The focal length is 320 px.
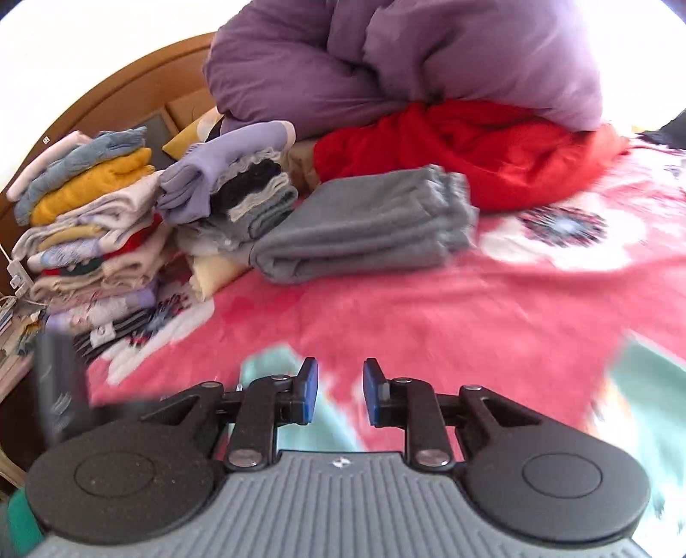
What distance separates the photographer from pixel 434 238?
31.5cm

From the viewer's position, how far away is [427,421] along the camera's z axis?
0.07 m

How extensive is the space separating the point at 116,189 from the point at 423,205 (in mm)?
411

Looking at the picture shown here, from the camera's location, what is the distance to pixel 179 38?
809 mm

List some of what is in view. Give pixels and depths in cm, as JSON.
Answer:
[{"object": "purple duvet", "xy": [429, 65], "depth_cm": 36.5}, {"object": "blanket", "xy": [429, 309], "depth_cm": 28.0}, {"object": "folded grey garment", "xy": [365, 223], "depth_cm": 32.9}]

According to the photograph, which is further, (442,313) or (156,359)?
(156,359)

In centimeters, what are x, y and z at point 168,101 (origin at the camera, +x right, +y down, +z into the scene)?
(-59.9, -66.6, 86.9)

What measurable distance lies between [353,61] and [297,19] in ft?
0.49

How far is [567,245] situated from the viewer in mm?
284

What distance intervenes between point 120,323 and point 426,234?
1.507 feet

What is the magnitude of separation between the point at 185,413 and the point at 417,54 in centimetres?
49.2

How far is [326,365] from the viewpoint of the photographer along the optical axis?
0.27 m

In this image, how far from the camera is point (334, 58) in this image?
1.691ft

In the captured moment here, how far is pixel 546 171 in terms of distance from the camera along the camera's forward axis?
0.34 metres

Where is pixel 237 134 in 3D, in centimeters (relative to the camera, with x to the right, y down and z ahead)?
(-12.4, -19.3, 35.0)

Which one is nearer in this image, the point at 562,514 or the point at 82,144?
the point at 562,514

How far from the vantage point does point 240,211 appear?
392 mm

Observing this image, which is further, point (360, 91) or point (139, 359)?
point (360, 91)
